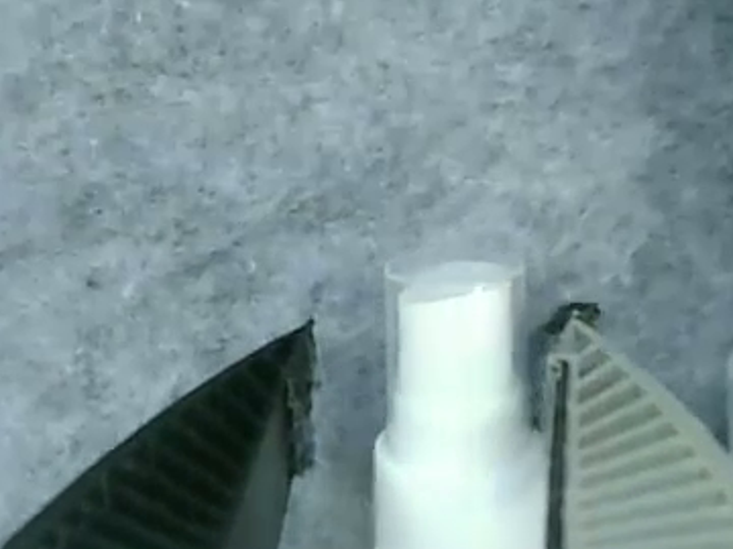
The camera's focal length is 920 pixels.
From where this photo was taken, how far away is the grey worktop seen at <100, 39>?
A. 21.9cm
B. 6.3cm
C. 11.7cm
C. 11.7cm

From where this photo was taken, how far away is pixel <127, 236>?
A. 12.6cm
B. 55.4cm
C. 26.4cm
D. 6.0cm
A. 12.6cm

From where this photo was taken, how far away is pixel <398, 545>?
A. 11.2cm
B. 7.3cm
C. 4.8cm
A. 11.2cm

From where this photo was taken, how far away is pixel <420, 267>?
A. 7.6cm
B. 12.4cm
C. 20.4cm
B. 12.4cm

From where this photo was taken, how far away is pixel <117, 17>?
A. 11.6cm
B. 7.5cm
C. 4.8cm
A. 11.6cm

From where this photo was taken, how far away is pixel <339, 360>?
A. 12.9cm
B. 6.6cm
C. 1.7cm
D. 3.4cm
A. 12.9cm

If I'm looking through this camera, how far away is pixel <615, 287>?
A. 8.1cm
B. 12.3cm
B. 12.3cm

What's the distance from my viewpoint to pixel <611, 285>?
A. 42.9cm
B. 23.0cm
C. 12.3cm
C. 12.3cm

